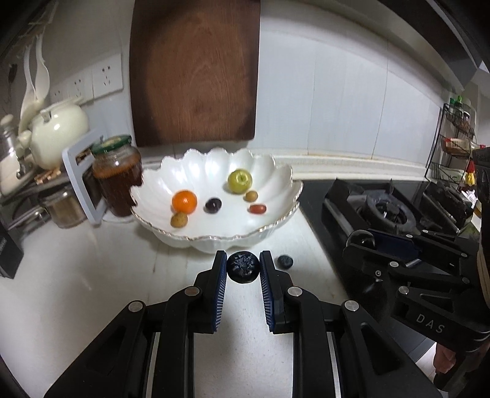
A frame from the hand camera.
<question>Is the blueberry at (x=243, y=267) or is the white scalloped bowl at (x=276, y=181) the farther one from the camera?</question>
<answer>white scalloped bowl</answer>
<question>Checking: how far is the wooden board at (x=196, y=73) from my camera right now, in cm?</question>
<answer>29.2</answer>
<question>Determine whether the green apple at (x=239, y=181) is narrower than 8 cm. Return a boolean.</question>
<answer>True</answer>
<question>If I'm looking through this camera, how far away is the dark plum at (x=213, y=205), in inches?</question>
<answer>12.3</answer>
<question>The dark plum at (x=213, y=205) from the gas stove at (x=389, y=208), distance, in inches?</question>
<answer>12.7</answer>
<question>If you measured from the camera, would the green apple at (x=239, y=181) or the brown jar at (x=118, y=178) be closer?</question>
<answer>brown jar</answer>
